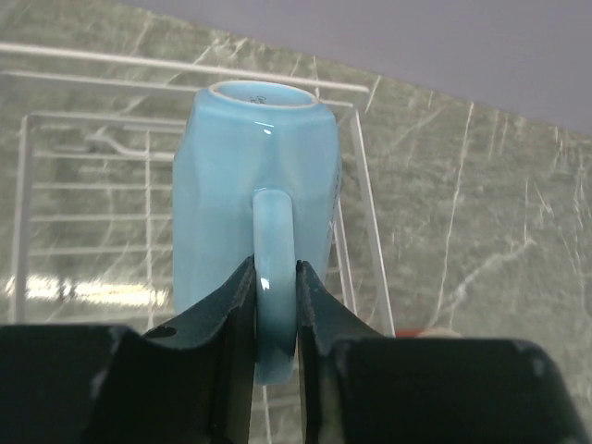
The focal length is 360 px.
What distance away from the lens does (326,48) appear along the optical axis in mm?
441

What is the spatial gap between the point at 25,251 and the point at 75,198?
59 mm

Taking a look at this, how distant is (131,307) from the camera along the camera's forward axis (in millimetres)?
317

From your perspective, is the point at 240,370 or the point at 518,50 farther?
the point at 518,50

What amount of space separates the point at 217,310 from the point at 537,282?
0.51 meters

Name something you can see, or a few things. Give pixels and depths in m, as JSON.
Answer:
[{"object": "light blue cup", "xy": [251, 177], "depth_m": 0.141}]

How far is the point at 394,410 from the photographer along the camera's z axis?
0.099 ft

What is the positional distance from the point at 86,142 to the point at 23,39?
12.0 cm

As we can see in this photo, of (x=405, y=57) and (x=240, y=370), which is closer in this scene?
(x=240, y=370)

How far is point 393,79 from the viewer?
0.48 meters

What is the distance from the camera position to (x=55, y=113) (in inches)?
13.29

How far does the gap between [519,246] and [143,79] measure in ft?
1.64

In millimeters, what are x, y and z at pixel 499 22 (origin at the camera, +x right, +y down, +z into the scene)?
(223, -219, 388)

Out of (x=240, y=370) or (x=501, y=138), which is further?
(x=501, y=138)

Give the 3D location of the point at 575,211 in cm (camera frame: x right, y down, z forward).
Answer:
(41.3, -1.9, 52.5)

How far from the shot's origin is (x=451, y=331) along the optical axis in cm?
41.0

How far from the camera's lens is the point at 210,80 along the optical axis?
39.6 centimetres

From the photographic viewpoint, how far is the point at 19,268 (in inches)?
11.75
